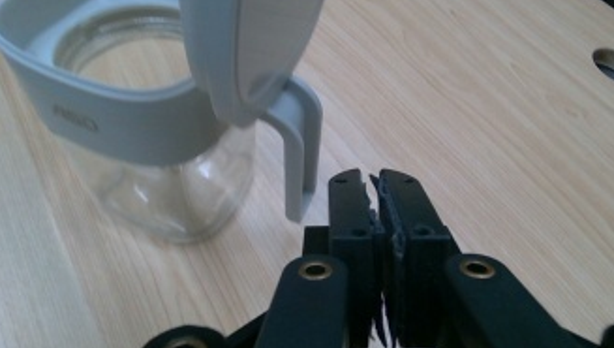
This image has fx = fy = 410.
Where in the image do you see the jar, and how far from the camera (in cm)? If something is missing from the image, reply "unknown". <139, 126>, 13.7 centimeters
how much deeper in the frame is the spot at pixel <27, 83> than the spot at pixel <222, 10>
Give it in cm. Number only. 5.2
